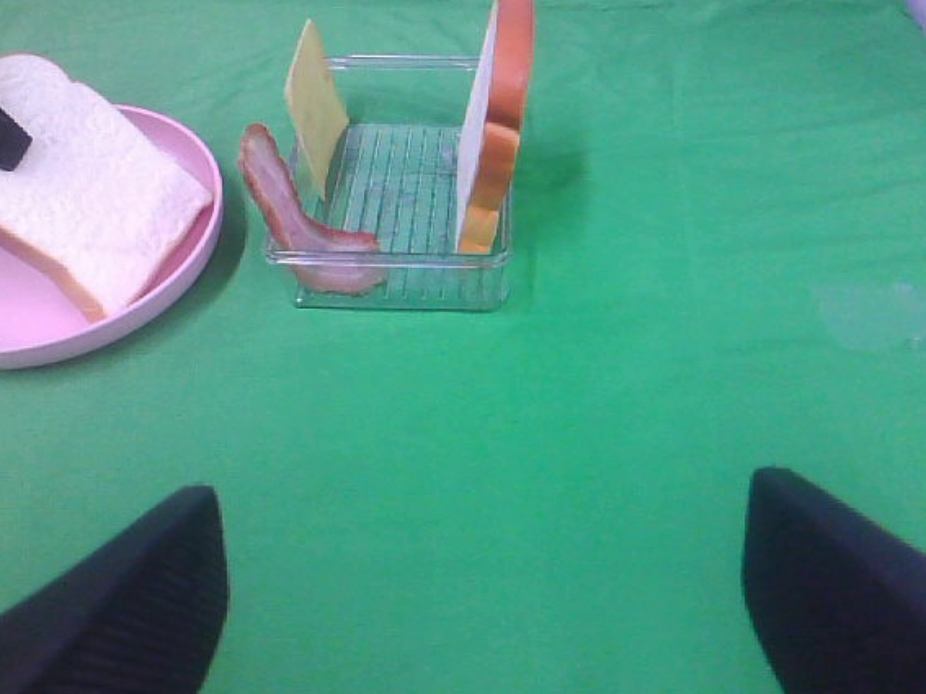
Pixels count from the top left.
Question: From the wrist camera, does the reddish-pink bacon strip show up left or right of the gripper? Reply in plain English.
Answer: Compared with the jaws, the reddish-pink bacon strip is off to the left.

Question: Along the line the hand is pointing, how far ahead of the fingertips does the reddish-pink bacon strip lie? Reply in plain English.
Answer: The along-axis distance from the fingertips to the reddish-pink bacon strip works out to 33.7 centimeters.

